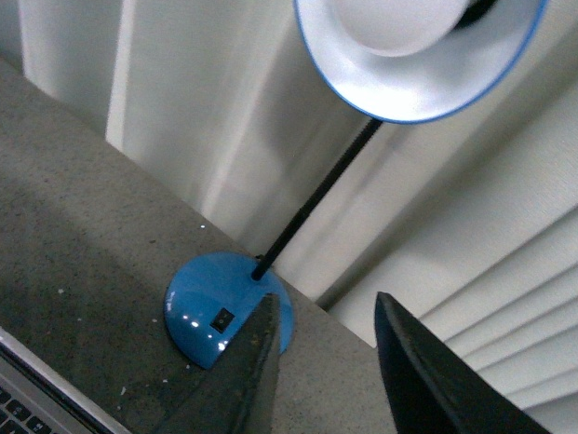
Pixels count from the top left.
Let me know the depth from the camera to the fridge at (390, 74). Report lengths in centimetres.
I don't see the fridge anywhere in the frame.
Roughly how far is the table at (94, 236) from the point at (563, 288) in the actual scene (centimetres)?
44 centimeters.
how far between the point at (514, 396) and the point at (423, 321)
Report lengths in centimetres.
12 centimeters.
